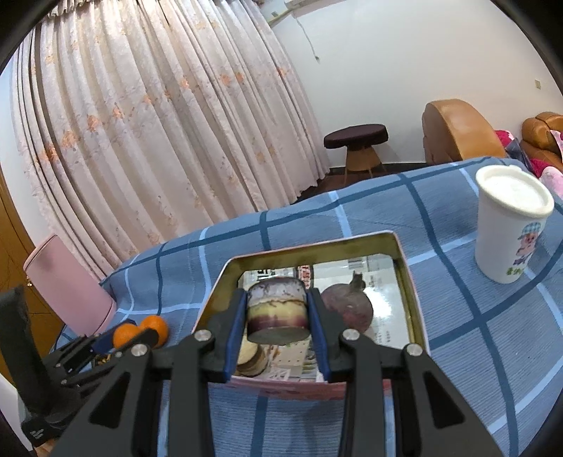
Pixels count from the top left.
How far from the camera would you say the surface at [225, 106] is? Tell me briefly. Answer: Close to 1.28m.
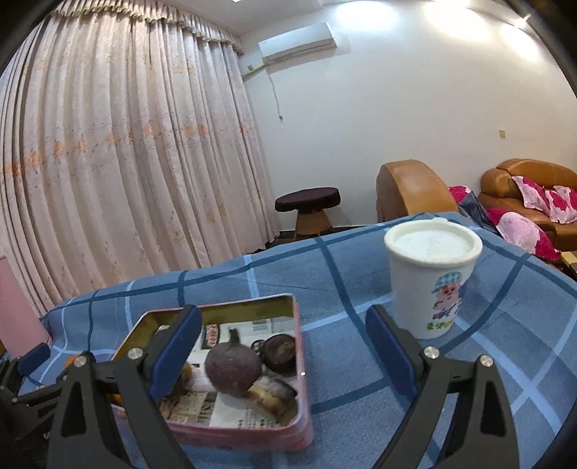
How far from the camera would you say the surface at [364, 145] is? Tell me briefly. Answer: Close to 2.02m.
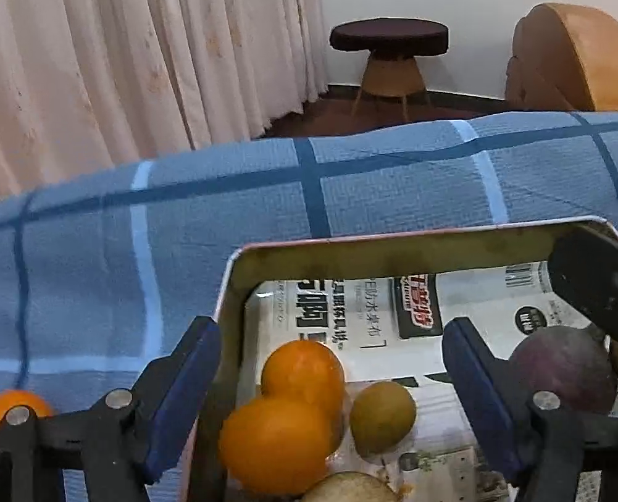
How far from the camera would you say the surface at [155, 197] is? Tell me briefly. Answer: Close to 0.21m.
